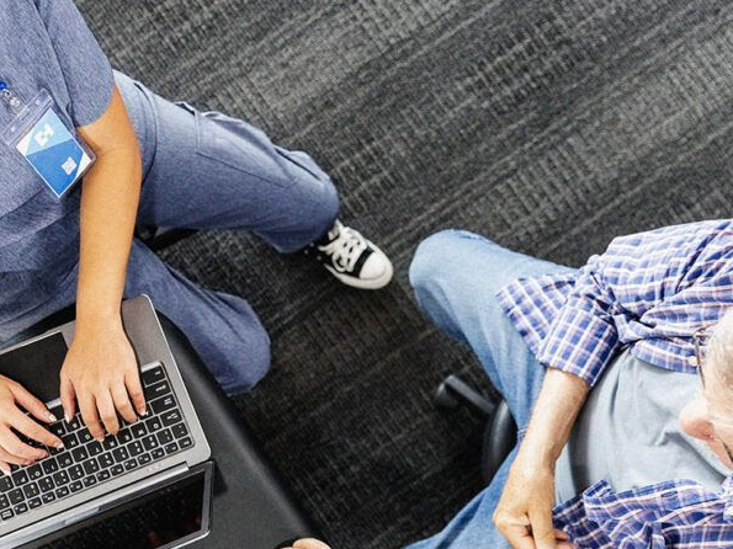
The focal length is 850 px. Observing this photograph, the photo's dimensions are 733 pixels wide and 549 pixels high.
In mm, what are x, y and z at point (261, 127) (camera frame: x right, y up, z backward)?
(-224, 313, -1795)

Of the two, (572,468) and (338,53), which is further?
(338,53)

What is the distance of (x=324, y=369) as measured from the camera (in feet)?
5.74

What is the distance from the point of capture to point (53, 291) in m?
1.26

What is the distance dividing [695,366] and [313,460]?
0.87 metres

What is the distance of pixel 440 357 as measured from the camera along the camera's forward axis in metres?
1.76

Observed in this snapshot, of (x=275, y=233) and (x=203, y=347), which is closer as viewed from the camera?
(x=203, y=347)

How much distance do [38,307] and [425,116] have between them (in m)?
0.91

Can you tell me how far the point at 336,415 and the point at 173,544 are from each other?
80 cm

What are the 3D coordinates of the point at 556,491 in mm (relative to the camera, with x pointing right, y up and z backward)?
(281, -324, -1275)

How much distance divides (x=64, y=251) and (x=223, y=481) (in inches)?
17.8

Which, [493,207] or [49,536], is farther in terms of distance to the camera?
[493,207]

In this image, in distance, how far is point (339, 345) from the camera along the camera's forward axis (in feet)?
5.77

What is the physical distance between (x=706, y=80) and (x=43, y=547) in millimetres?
1568

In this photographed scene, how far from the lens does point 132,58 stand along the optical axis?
178 cm

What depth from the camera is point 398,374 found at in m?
1.75

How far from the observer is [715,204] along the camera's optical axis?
1.81 m

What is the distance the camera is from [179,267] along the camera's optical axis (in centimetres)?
177

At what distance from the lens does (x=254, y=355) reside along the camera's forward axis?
143 centimetres

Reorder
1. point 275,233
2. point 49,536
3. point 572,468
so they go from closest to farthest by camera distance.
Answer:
1. point 49,536
2. point 572,468
3. point 275,233

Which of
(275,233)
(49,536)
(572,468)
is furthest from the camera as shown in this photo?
(275,233)

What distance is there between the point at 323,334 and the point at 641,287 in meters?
0.78

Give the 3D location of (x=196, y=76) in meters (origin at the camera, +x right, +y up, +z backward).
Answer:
(-0.36, 0.42, -1.79)
